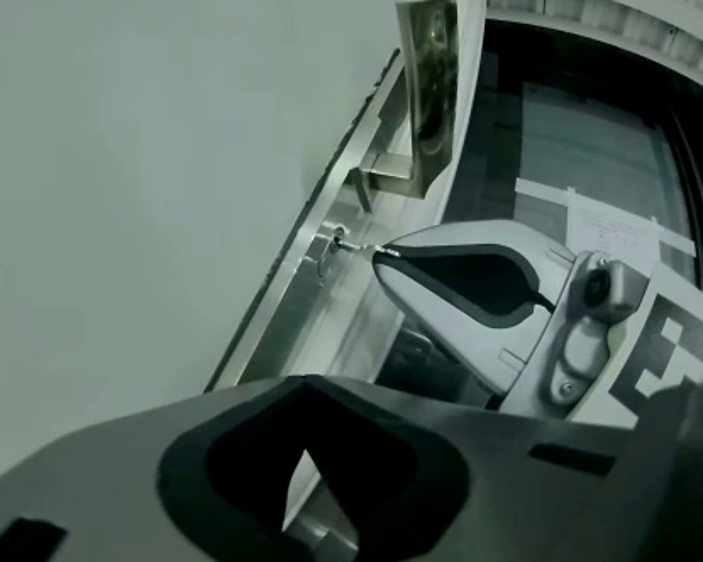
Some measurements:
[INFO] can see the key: Y
